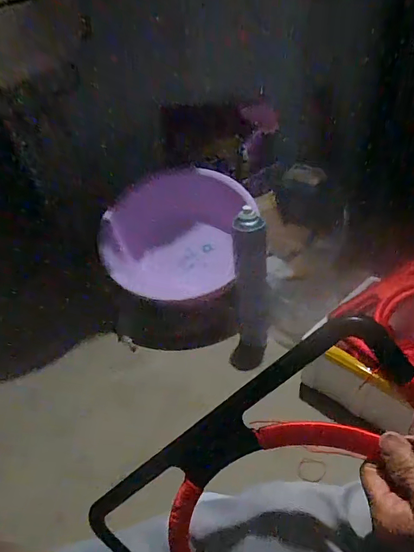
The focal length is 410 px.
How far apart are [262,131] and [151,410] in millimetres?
735

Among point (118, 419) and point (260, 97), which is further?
point (260, 97)

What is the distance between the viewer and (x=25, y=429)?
0.830 meters

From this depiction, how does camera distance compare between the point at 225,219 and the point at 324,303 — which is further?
the point at 225,219

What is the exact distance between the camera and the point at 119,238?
1.196m

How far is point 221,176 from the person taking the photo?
1182 mm

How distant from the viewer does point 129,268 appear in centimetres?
121.1

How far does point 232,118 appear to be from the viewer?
1.109 metres

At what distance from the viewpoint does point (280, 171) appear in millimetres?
1212

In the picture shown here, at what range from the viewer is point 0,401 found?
84.4 cm

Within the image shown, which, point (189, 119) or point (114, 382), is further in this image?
point (189, 119)

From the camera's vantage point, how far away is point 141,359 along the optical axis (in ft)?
3.197

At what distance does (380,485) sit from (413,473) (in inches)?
1.14

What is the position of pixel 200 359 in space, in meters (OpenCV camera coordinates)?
(-0.013, 0.213, 0.988)

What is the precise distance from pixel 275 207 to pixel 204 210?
0.203 meters

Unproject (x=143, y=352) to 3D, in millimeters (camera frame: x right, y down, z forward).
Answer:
(-143, 191, 980)

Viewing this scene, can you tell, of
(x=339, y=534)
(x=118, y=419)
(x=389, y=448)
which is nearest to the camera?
(x=389, y=448)

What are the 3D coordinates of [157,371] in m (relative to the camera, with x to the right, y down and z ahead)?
(-0.114, 0.238, 0.973)

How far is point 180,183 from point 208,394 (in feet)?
1.794

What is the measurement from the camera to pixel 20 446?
0.809 metres

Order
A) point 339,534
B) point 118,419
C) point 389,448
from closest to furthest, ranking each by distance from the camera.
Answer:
point 389,448 < point 339,534 < point 118,419

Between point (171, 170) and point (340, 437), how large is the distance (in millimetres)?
978

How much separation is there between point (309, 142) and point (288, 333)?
1.645 feet
